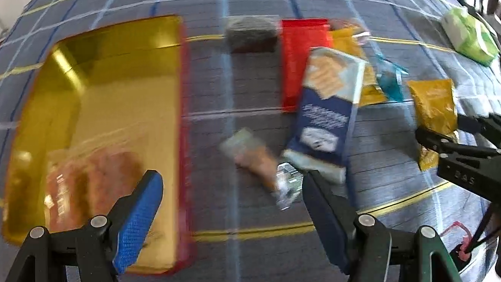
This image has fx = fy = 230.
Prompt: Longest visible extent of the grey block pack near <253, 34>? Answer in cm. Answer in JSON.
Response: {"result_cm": 5.9}

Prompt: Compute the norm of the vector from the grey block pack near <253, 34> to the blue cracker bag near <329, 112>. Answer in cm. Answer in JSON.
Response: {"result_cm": 11.5}

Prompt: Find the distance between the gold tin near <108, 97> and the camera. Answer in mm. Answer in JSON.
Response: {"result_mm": 234}

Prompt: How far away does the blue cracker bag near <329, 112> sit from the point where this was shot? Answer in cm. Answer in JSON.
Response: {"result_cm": 18.9}

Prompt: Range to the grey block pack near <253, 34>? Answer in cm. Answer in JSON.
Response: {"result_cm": 24.1}

